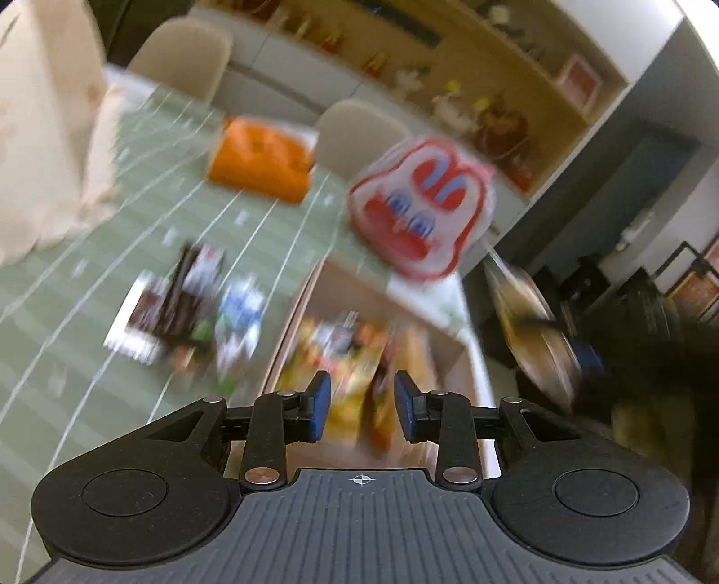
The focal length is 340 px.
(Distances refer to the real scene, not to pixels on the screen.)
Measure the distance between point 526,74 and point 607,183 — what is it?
1.956m

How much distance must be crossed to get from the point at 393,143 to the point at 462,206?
766 millimetres

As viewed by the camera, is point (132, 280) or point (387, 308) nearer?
point (132, 280)

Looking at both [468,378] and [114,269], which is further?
[468,378]

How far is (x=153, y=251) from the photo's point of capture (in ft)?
0.923

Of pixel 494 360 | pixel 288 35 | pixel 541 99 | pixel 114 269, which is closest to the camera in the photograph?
pixel 114 269

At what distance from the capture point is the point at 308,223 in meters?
0.477

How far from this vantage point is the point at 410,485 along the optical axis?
2.33 inches

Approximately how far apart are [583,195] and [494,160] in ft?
5.743

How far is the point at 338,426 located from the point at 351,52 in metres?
1.494

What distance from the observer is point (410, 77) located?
122.5 cm

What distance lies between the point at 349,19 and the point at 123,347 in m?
1.543

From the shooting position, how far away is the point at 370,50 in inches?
46.19

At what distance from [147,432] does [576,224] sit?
3.224 metres

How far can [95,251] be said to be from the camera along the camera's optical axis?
0.236 meters

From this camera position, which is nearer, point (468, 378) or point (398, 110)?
point (468, 378)

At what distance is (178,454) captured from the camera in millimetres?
62

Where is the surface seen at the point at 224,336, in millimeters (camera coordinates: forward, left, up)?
(257, 110, -32)

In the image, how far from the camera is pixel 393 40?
3.756 feet

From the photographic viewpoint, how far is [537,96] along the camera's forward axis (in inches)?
46.65

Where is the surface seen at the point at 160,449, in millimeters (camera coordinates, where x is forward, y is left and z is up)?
(62, 47, -35)

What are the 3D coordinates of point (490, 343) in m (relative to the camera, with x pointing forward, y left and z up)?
(2.263, -0.927, -0.333)

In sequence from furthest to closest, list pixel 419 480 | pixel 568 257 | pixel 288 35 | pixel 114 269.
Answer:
pixel 568 257, pixel 288 35, pixel 114 269, pixel 419 480
